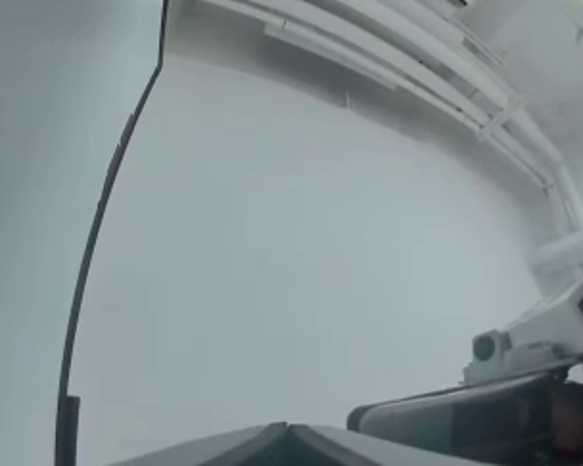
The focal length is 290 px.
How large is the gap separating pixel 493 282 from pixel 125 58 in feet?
7.07

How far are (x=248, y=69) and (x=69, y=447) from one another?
1.85 meters

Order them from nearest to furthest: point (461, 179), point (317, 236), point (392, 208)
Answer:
point (317, 236) < point (392, 208) < point (461, 179)

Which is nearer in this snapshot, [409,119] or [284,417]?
[284,417]

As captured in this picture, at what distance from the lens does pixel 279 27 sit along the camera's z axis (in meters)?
1.51

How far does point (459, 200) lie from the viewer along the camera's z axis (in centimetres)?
192.2

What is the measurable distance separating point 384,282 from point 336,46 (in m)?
1.37

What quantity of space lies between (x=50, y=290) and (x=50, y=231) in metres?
0.06

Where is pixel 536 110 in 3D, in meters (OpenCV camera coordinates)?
(2.380, -1.299, 2.318)

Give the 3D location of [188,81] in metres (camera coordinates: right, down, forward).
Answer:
(-0.520, -0.796, 1.403)

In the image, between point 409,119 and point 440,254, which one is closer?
point 440,254

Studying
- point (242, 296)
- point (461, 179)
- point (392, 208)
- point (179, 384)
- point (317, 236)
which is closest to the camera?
point (179, 384)

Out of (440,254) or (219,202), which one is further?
(440,254)

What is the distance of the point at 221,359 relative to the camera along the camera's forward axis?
2.821 feet

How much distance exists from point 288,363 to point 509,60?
2.97m

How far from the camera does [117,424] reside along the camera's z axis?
65.0 centimetres

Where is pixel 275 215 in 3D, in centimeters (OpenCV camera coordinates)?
(-6.7, -7.3, 120.3)

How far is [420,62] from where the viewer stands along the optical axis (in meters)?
1.76

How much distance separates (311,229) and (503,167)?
260.5cm

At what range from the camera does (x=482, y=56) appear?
195.4 centimetres

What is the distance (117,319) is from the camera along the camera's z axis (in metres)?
0.79

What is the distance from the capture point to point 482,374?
0.16 metres

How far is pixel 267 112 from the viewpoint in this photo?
59.37 inches
